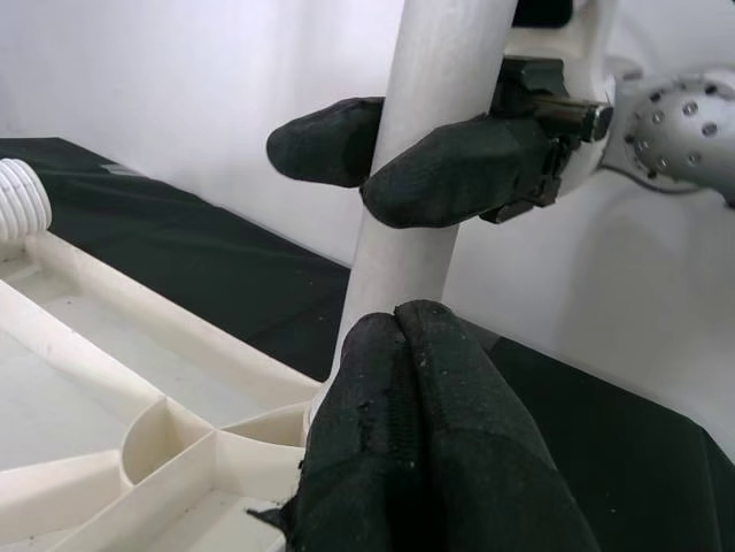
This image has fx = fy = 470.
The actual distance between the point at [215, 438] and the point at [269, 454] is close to 24 millimetres.
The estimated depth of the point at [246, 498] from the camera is 194 millimetres.
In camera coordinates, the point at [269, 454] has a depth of 191 millimetres.
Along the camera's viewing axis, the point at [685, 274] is 348 millimetres out.
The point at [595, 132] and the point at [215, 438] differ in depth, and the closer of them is the point at [595, 132].
